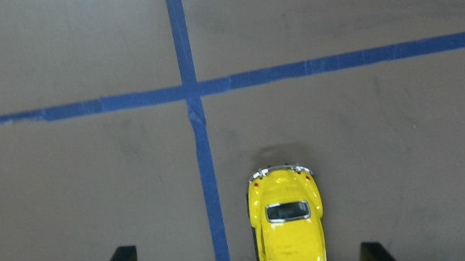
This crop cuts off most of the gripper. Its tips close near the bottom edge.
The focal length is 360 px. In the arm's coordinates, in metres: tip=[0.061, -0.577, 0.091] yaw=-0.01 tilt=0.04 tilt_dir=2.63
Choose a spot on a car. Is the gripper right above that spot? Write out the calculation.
Car: pixel (284, 203)
Spot straight below the gripper: (242, 195)
Offset right in the image ~ 0.026 m
Offset up in the image ~ 0.002 m
Image right, in the arm's axes = (cos(yaw), sin(yaw)) = (cos(-0.01), sin(-0.01)) = (1.000, -0.010)
Image up, in the arm's axes = (-sin(yaw), cos(yaw)) = (0.010, 1.000)
Move = offset right * image right + offset up * image up = 0.026 * (1.000, -0.010) + 0.002 * (0.010, 1.000) = (0.026, 0.002) m
New position = tip + move = (0.061, -0.577) + (0.026, 0.002) = (0.087, -0.575) m
Distance to move = sqrt(0.026**2 + 0.002**2) = 0.026 m
Lined up (within 0.02 m)? 0.026 >= 0.02, so no
